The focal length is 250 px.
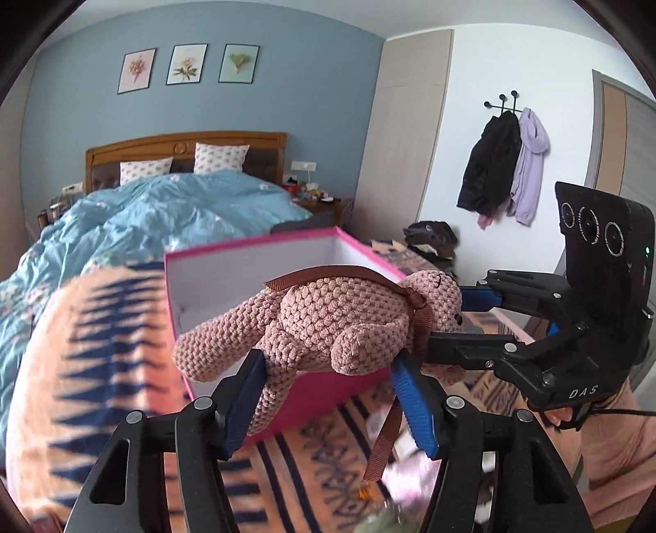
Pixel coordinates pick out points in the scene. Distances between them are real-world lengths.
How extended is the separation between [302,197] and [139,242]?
1.602m

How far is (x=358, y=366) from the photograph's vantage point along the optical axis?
96 millimetres

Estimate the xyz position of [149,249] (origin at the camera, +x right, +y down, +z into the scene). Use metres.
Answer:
(-0.595, -0.130, 0.671)

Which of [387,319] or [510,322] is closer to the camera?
[387,319]

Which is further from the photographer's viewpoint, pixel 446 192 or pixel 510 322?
pixel 446 192

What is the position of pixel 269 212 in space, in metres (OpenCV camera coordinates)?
(-0.303, -0.384, 1.202)

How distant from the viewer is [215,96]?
1.433 metres

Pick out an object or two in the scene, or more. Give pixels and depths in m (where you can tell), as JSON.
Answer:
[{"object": "pink crocheted toy", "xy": [323, 316], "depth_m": 0.105}, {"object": "wooden headboard", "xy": [184, 143], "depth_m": 1.490}, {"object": "open pink box", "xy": [229, 282], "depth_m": 0.354}, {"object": "patterned blanket", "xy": [99, 348]}, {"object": "rumpled blue duvet", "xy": [163, 204], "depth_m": 0.904}]

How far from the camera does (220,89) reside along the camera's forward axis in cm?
141.2

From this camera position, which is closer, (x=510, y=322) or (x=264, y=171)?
(x=510, y=322)

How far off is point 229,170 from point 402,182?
4.578 feet

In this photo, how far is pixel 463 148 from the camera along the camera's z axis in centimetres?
139.3

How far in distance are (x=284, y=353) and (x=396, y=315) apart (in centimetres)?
5.4

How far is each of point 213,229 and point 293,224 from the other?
309 millimetres

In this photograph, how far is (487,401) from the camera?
0.298 m

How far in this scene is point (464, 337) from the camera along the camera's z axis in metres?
0.110

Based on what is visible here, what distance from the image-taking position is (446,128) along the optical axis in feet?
4.789

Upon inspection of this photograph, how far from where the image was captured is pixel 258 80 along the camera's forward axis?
58.93 inches
